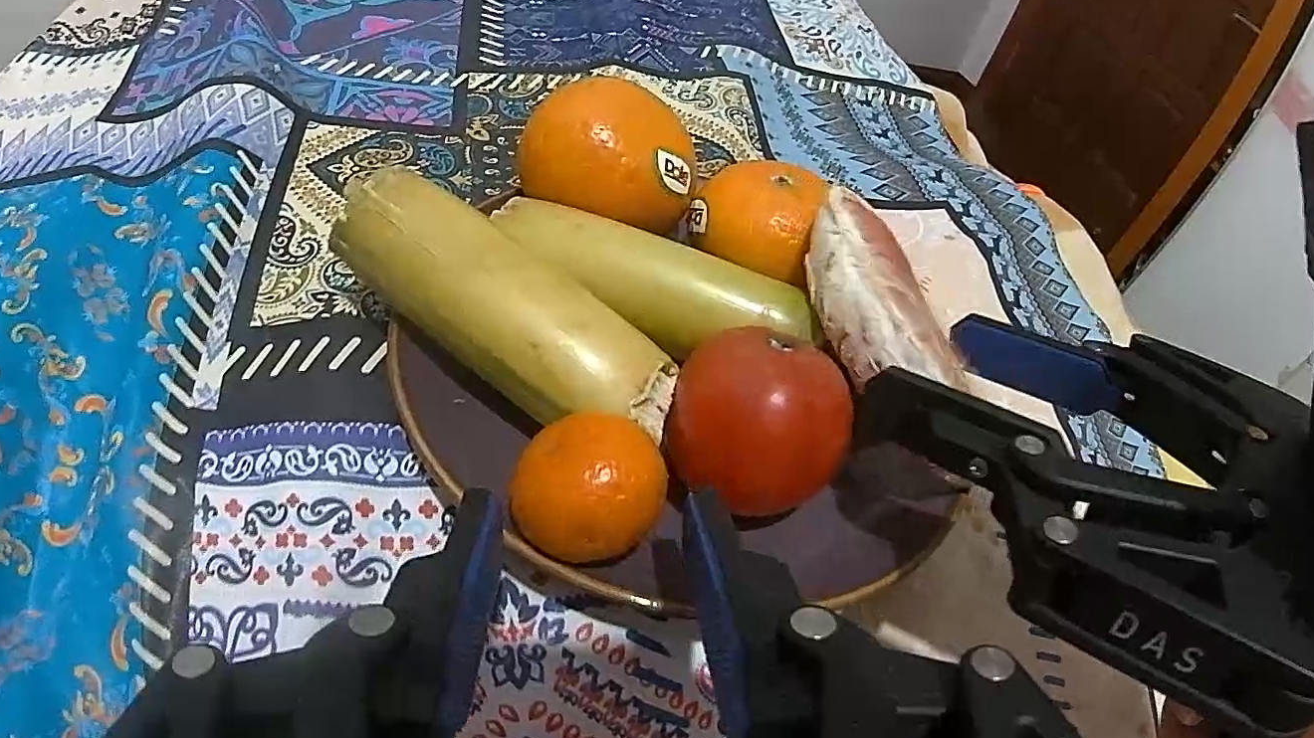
need width of the small orange
In cm, please. 3.3
What's the distance from my viewpoint to the dark plate (cm)? 14.3
I'd like the distance from the camera to the red tomato. In cm, please. 13.3
